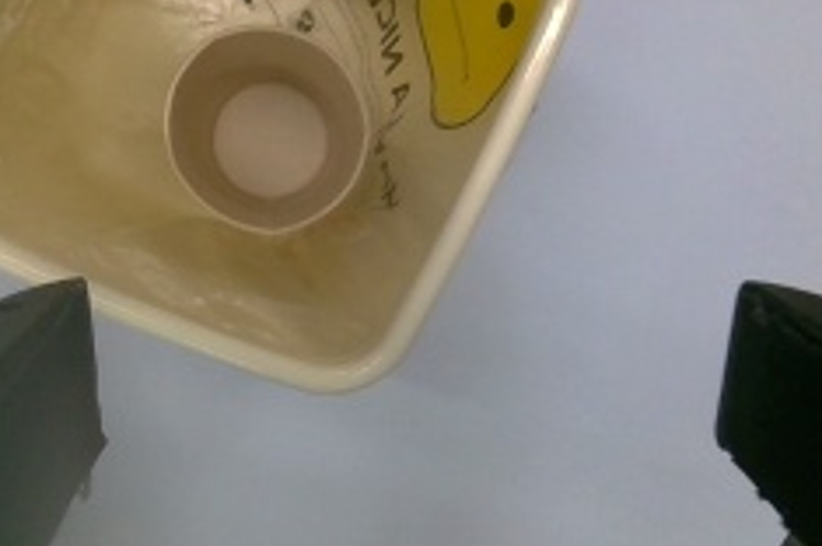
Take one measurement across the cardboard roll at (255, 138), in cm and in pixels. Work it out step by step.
True span ≈ 7.9 cm
Endpoints: (197, 197), (333, 61)
Apparent span = √((333 - 197)² + (197 - 61)²) = 192 px
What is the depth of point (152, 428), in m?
0.388
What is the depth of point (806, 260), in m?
0.397
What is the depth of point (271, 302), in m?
0.268
